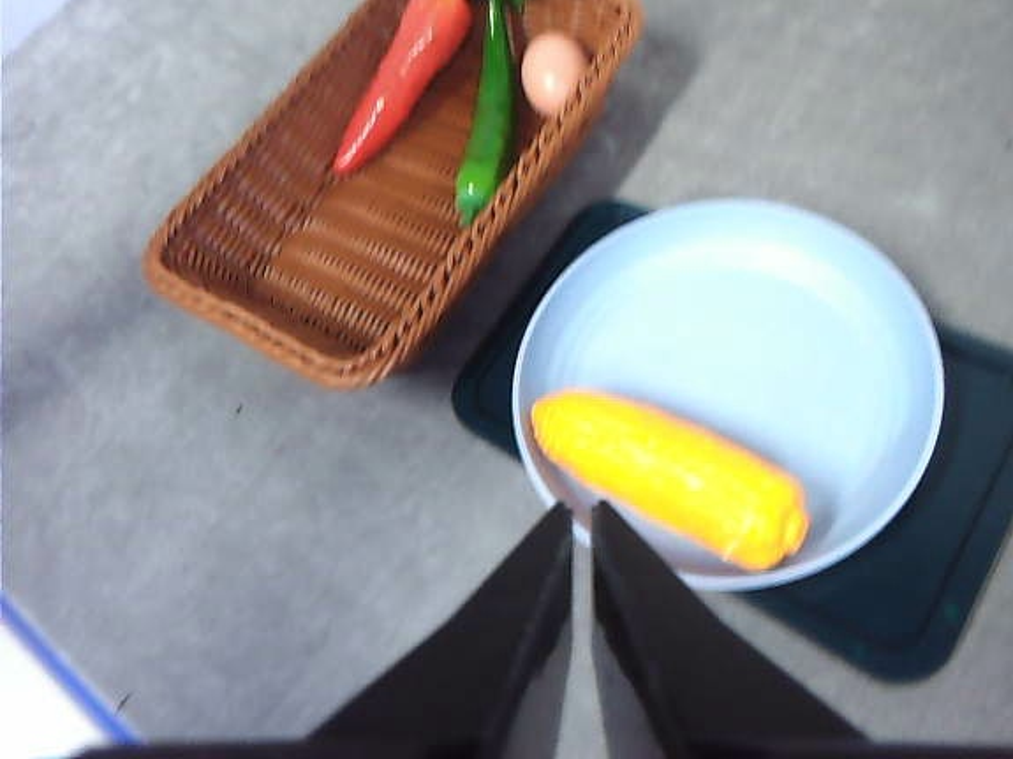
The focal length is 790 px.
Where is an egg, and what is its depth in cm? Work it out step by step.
Pixel: (555, 71)
Edges: (532, 107), (568, 35)
Span in the image = √((568 - 532)² + (107 - 35)²) = 80 px
Actual span ≈ 5.2 cm
Depth = focal length × actual span / span in the image = 790 × 5.2 / 80 = 51.4 cm
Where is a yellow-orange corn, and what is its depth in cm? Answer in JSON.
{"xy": [670, 474], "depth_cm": 34.1}
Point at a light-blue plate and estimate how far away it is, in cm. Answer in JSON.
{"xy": [776, 319], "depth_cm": 41.2}
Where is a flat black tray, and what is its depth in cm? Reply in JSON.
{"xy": [987, 444], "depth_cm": 36.1}
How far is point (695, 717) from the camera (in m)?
0.067
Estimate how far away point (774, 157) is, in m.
0.475
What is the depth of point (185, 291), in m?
0.437
